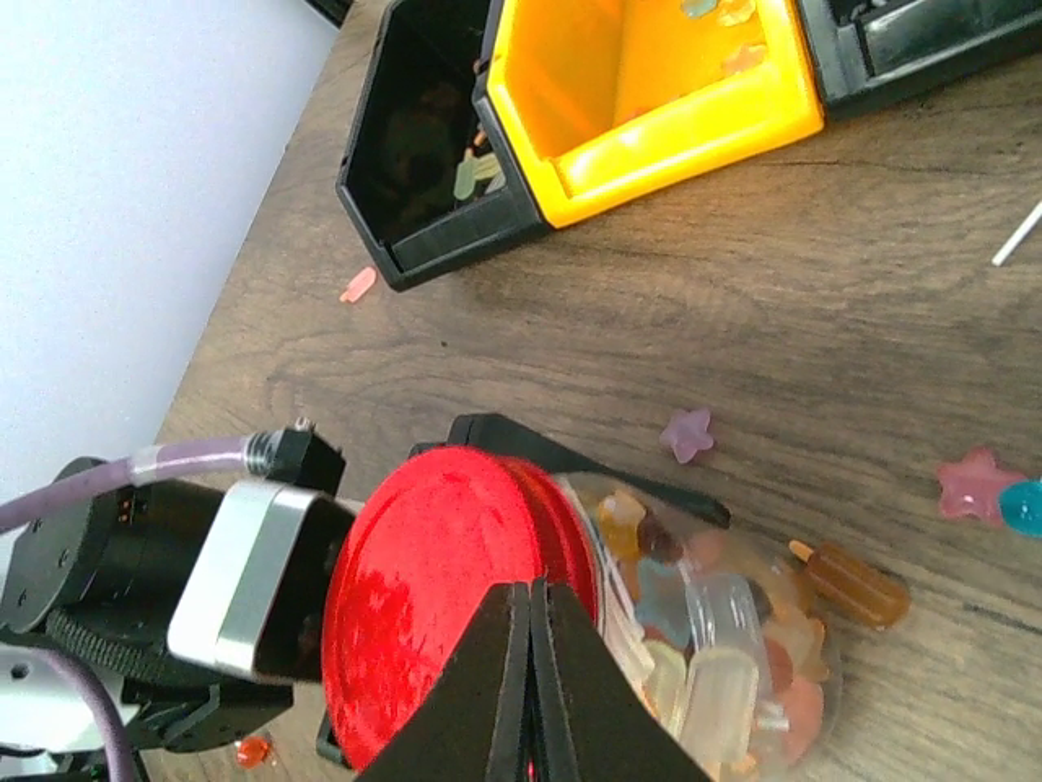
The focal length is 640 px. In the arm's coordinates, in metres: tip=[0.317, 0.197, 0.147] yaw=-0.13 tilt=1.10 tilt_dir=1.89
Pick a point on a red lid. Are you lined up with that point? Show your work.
Red lid: at (464, 520)
Where the gripper would land if it went straight down: (729, 658)
Gap right in the picture ≈ -0.019 m
Gap up in the picture ≈ 0.020 m
Picture right, in the arm's axes = (cos(yaw), sin(yaw)) = (cos(-0.13), sin(-0.13)) = (0.992, -0.130)
Picture up, in the arm's axes = (-sin(yaw), cos(yaw)) = (0.130, 0.992)
Move = gap right · picture right + gap up · picture up = -0.019 · (0.992, -0.130) + 0.020 · (0.130, 0.992) = (-0.016, 0.022) m
New position = tip + move = (0.317, 0.197) + (-0.016, 0.022) = (0.301, 0.219) m
Length of the move = √((-0.016)² + 0.022²) = 0.027 m
Lined up (within 0.02 m)? 0.027 ≥ 0.02, so no
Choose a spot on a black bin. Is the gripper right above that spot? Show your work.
Black bin: at (881, 52)
Where the gripper would land if it went straight down: (729, 658)
Gap right in the picture ≈ 0.069 m
Gap up in the picture ≈ 0.174 m
Picture right, in the arm's axes = (cos(yaw), sin(yaw)) = (cos(-0.13), sin(-0.13)) = (0.992, -0.130)
Picture up, in the arm's axes = (-sin(yaw), cos(yaw)) = (0.130, 0.992)
Move = gap right · picture right + gap up · picture up = 0.069 · (0.992, -0.130) + 0.174 · (0.130, 0.992) = (0.091, 0.164) m
New position = tip + move = (0.317, 0.197) + (0.091, 0.164) = (0.408, 0.361) m
Length of the move = √(0.091² + 0.164²) = 0.188 m
Lined up (within 0.02 m)? 0.188 ≥ 0.02, so no
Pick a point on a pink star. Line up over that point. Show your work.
Pink star: at (974, 481)
Where the gripper would land if it went straight down: (729, 658)
Gap right in the picture ≈ 0.051 m
Gap up in the picture ≈ 0.047 m
Picture right, in the arm's axes = (cos(yaw), sin(yaw)) = (cos(-0.13), sin(-0.13)) = (0.992, -0.130)
Picture up, in the arm's axes = (-sin(yaw), cos(yaw)) = (0.130, 0.992)
Move = gap right · picture right + gap up · picture up = 0.051 · (0.992, -0.130) + 0.047 · (0.130, 0.992) = (0.057, 0.040) m
New position = tip + move = (0.317, 0.197) + (0.057, 0.040) = (0.374, 0.237) m
Length of the move = √(0.057² + 0.040²) = 0.070 m
Lined up before the move (within 0.02 m)? 0.070 ≥ 0.02, so no
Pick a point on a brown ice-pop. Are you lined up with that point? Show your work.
Brown ice-pop: at (849, 582)
Where the gripper would land if it went straight down: (729, 658)
Gap right in the picture ≈ 0.013 m
Gap up in the picture ≈ 0.025 m
Picture right, in the arm's axes = (cos(yaw), sin(yaw)) = (cos(-0.13), sin(-0.13)) = (0.992, -0.130)
Picture up, in the arm's axes = (-sin(yaw), cos(yaw)) = (0.130, 0.992)
Move = gap right · picture right + gap up · picture up = 0.013 · (0.992, -0.130) + 0.025 · (0.130, 0.992) = (0.016, 0.023) m
New position = tip + move = (0.317, 0.197) + (0.016, 0.023) = (0.333, 0.220) m
Length of the move = √(0.016² + 0.023²) = 0.028 m
Lined up (within 0.02 m)? 0.028 ≥ 0.02, so no
